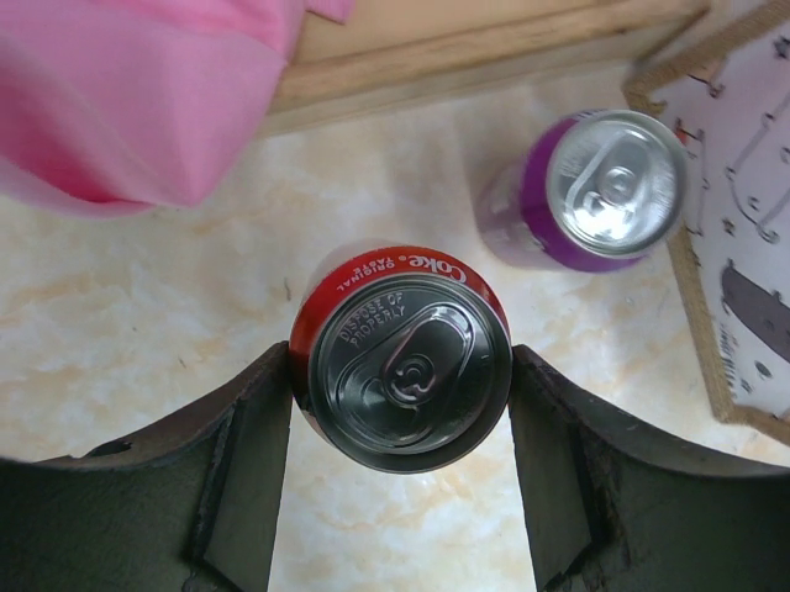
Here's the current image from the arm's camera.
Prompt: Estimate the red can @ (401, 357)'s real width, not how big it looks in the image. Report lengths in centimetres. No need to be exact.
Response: About 6 cm.

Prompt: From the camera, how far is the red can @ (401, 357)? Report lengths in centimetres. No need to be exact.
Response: About 12 cm.

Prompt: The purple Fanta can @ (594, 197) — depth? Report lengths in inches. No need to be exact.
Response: About 7 in.

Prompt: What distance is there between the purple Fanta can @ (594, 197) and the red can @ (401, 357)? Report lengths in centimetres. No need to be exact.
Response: About 10 cm.

